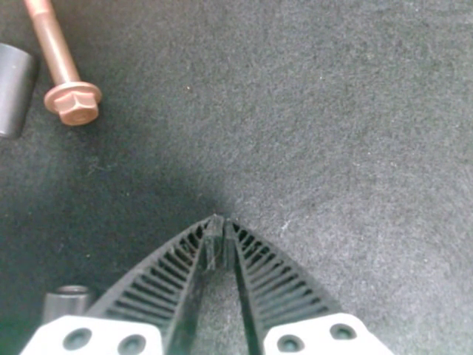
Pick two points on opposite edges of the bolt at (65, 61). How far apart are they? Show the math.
Actual size ≈ 4.6 cm
Opposite edges: (57, 20), (78, 125)
Size in pixels = √((78 - 57)² + (125 - 20)²) = 107 px
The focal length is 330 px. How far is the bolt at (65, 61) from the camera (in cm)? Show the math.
Depth = focal length · actual size / size in pixels = 330 · 4.6 / 107 = 14.2 cm
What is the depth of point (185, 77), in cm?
14.4
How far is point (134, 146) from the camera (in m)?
0.142
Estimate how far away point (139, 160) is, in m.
0.142
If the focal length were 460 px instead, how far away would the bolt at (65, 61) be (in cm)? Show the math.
Depth = focal length · actual size / size in pixels = 460 · 4.6 / 107 = 19.8 cm
